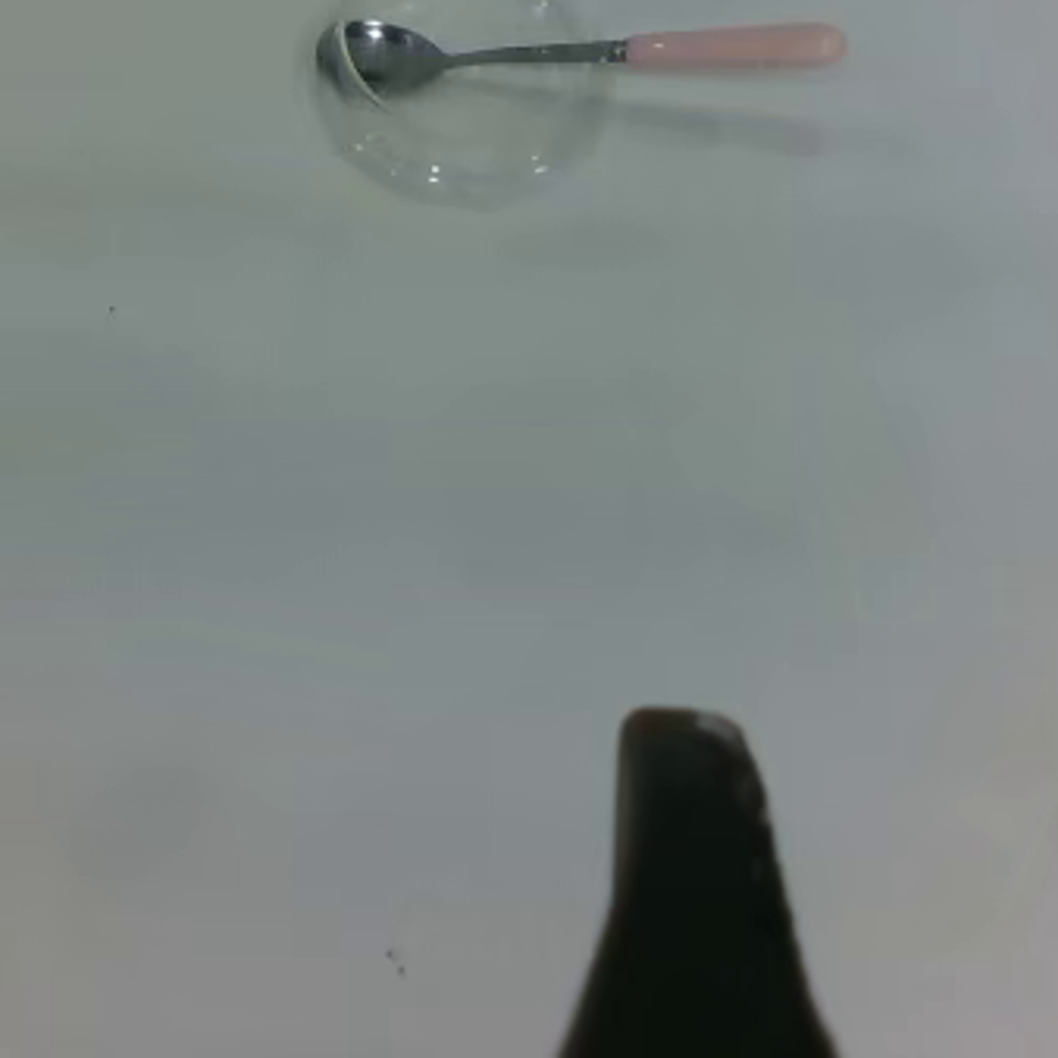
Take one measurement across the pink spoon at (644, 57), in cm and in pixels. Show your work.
Physical size ≈ 14.7 cm
Edges: (317, 55), (837, 59)
Size in the image = √((837 - 317)² + (59 - 55)²) = 520 px
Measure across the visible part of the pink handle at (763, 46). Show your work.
Physical size ≈ 6.1 cm
Edges: (627, 53), (846, 43)
Size in the image = √((846 - 627)² + (53 - 43)²) = 219 px
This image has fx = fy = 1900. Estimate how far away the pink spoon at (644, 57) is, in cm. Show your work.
Distance = focal length · physical size / size in the image = 1900 · 14.7 / 520 = 53.7 cm
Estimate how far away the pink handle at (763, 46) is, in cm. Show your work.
Distance = focal length · physical size / size in the image = 1900 · 6.1 / 219 = 52.9 cm
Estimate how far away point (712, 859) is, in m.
0.10
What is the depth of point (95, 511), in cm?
48.6
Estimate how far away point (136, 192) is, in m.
0.53
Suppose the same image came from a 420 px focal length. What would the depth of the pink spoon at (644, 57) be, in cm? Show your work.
Distance = focal length · physical size / size in the image = 420 · 14.7 / 520 = 11.9 cm
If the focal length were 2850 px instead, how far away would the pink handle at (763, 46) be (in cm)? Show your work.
Distance = focal length · physical size / size in the image = 2850 · 6.1 / 219 = 79.4 cm
